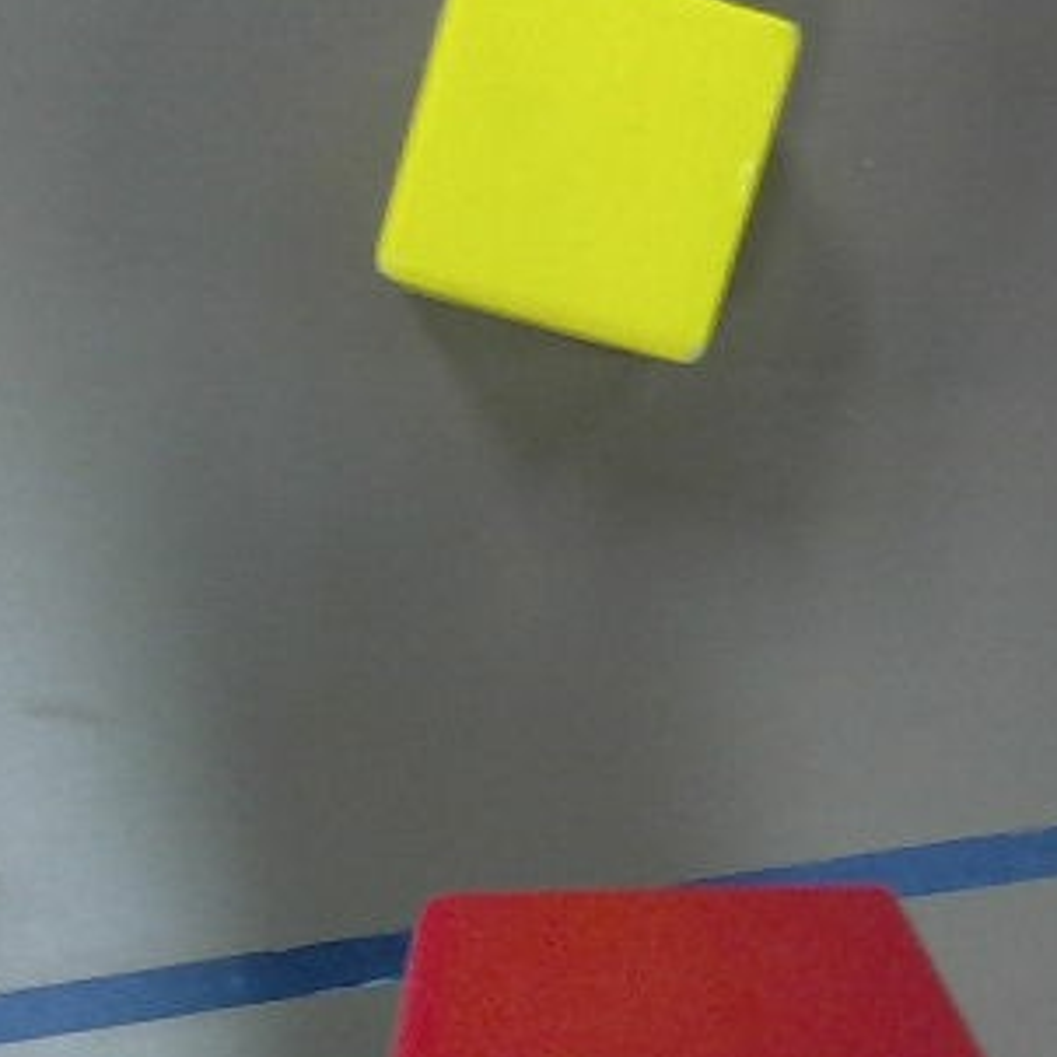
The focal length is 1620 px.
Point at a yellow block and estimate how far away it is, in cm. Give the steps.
Pixel: (596, 110)
Opposite edges: (417, 100), (750, 195)
Apparent size = √((750 - 417)² + (195 - 100)²) = 346 px
Actual size ≈ 4.9 cm
Distance from the camera = focal length × actual size / apparent size = 1620 × 4.9 / 346 = 22.9 cm
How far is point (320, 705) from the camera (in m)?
0.291
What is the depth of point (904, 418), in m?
0.287
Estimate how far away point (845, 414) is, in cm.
28.7
